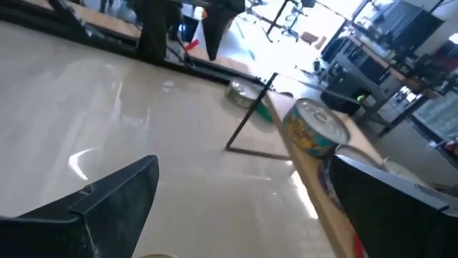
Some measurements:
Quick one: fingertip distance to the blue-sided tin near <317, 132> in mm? Approx. 199mm.
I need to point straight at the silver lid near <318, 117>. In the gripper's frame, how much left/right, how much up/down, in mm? 111mm to the right / 40mm down.
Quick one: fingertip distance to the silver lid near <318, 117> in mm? Approx. 236mm.
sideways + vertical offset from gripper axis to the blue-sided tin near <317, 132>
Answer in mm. 97mm to the right / 47mm down.
